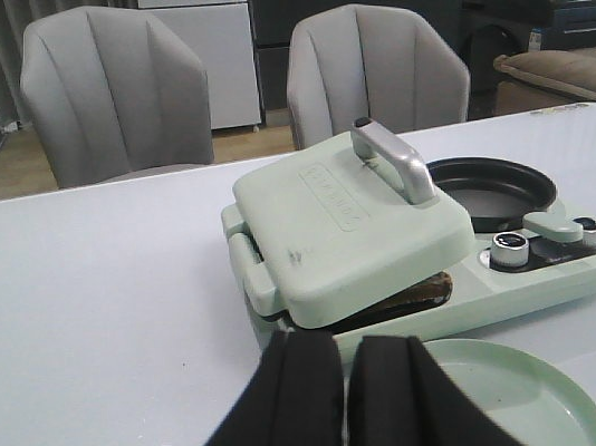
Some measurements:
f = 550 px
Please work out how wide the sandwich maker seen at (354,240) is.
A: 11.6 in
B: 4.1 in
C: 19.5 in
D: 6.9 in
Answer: D
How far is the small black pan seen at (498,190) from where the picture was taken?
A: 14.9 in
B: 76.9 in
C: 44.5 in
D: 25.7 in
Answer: D
